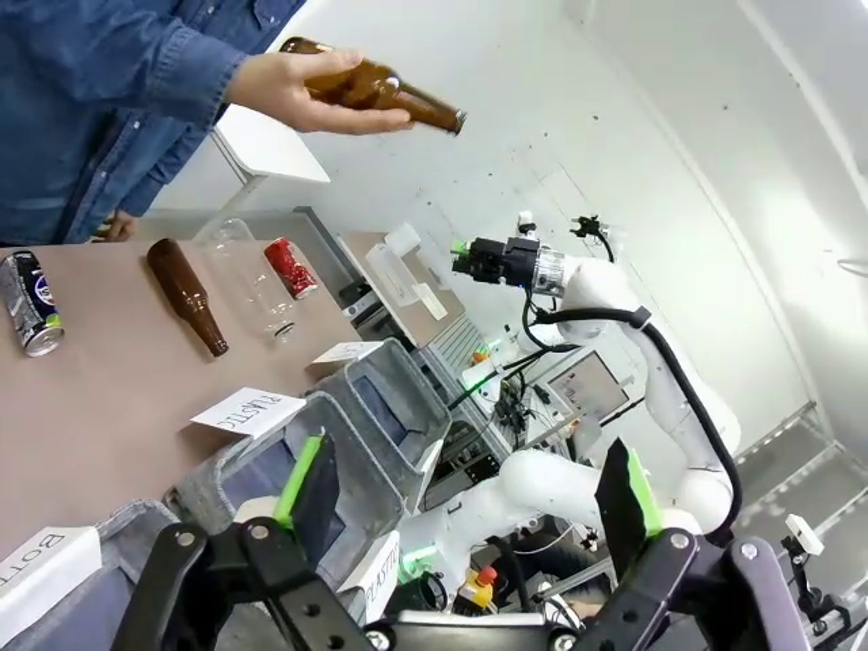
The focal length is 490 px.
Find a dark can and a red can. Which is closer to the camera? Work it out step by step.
Dark can: at (27, 305), depth ≈ 39.0 cm
Red can: at (292, 266), depth ≈ 97.8 cm
Depths: 39.0 < 97.8
Closer: dark can
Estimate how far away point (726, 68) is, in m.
1.836
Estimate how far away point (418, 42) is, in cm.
251.8
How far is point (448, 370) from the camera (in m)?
1.960
